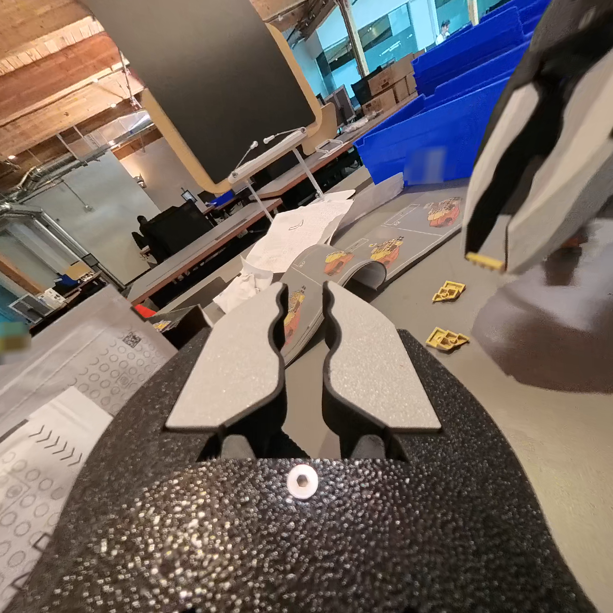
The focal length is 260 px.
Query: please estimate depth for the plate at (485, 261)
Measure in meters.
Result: About 0.143 m.
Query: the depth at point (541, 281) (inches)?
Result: Looks like 7.5 in.
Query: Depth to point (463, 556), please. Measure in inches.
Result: Estimated at 1.6 in.
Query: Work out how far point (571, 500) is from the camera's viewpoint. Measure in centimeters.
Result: About 10.7 cm from the camera.
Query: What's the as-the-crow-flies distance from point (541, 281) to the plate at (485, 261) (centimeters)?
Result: Roughly 9.0 cm.
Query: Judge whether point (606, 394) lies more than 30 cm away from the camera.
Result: No
